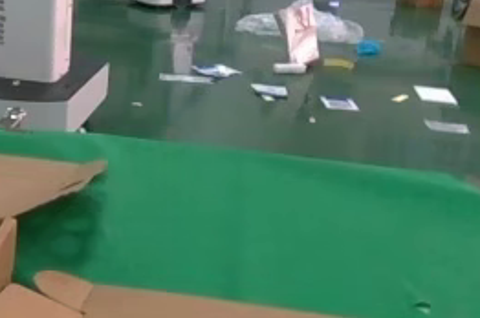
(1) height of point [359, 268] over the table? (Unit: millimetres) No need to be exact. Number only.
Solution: 0
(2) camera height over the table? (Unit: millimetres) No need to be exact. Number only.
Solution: 289
